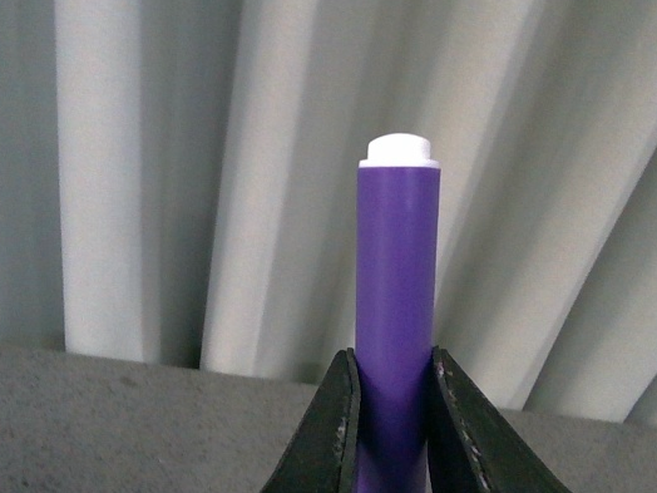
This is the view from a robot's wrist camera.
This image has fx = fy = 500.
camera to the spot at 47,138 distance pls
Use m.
Estimated at 0.391 metres.
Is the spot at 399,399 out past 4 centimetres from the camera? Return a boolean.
true
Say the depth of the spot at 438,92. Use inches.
The depth is 14.8 inches.
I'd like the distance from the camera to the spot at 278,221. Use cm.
Roughly 38.7 centimetres.
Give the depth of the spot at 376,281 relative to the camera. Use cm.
Estimated at 8.9 centimetres.
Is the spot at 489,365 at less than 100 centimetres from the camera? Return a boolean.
true
